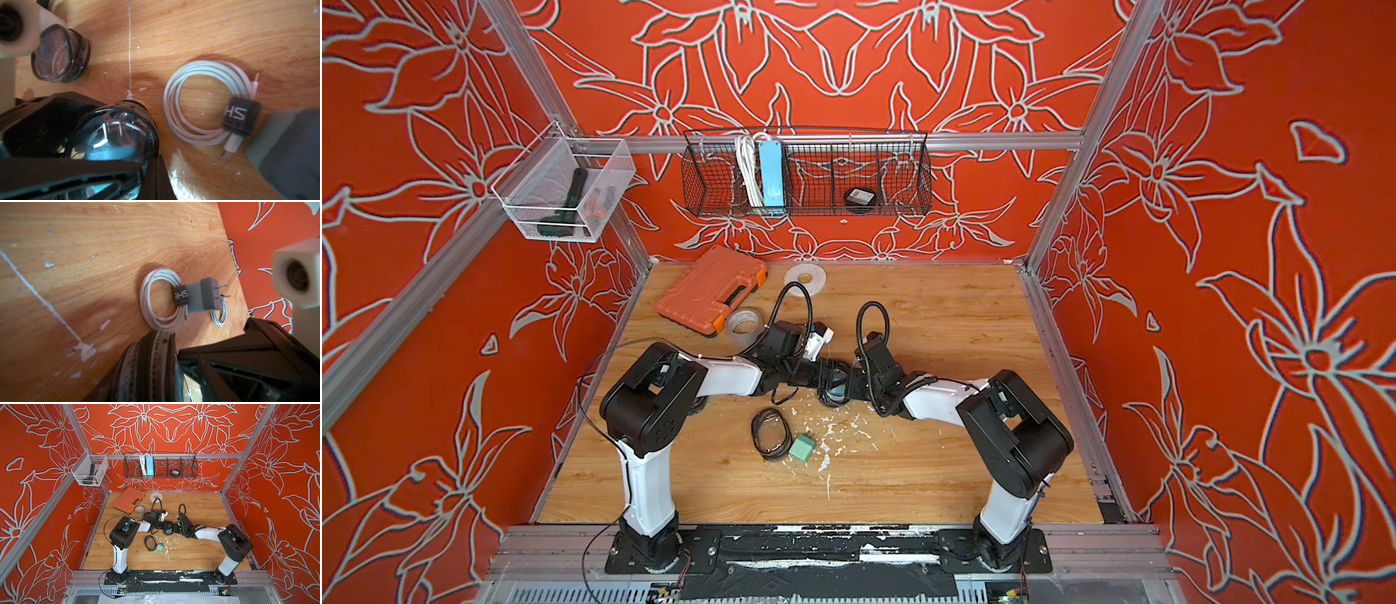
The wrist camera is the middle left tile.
How far left or right should I steer the arm to line up with the grey-teal adapter at (x=204, y=295) (centimeters)? Roughly is fine. Tell me briefly. -> 6 cm right, roughly.
Estimate the straight-line distance from the gripper tips to the pouch at (x=152, y=366). Answer in centimeters. Roughly is fine. Tell me briefly. -> The pouch at (x=152, y=366) is 3 cm away.
What's the distance to the grey-teal adapter at (x=204, y=295) from the camera position (centimeters)? Roughly is fine. Tell me briefly. -> Its depth is about 15 cm.
